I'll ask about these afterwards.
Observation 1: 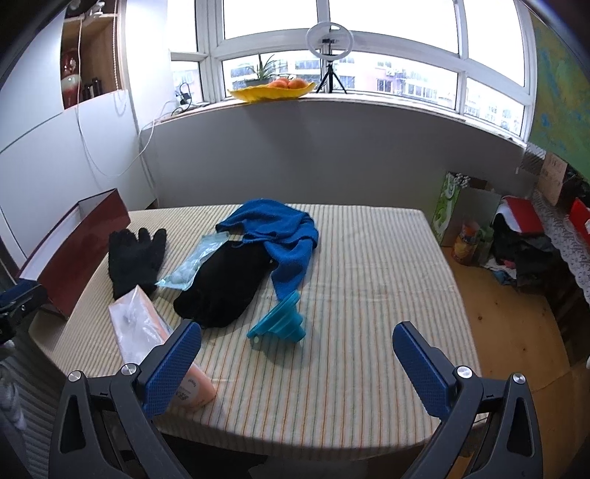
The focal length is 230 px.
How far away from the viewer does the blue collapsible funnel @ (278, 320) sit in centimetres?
From where the picture was taken, the blue collapsible funnel @ (278, 320) is about 21 centimetres away.

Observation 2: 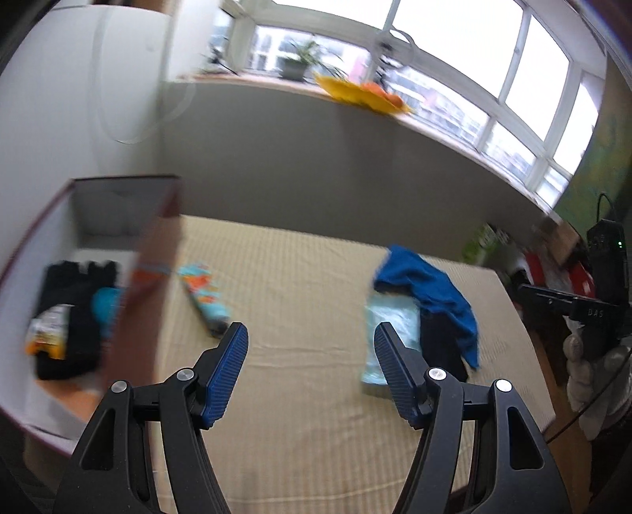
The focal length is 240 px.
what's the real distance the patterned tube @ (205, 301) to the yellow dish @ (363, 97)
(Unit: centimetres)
The distance from the patterned tube @ (205, 301) to the yellow dish @ (363, 97) is 56 centimetres.

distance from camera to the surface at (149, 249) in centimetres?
Along the camera's viewing axis, the surface at (149, 249) is 18 centimetres out.

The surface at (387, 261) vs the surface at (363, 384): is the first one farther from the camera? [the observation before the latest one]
Yes.

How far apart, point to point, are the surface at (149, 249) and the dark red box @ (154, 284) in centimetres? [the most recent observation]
Between the surface at (149, 249) and the dark red box @ (154, 284), the distance is 4 centimetres.

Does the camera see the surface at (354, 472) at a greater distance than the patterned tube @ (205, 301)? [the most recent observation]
No.

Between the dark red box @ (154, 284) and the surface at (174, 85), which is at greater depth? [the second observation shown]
Seen from the camera, of the dark red box @ (154, 284) and the surface at (174, 85) the further one is the surface at (174, 85).

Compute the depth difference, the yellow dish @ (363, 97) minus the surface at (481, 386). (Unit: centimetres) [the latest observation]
Seen from the camera, the yellow dish @ (363, 97) lies further off than the surface at (481, 386) by about 42 centimetres.

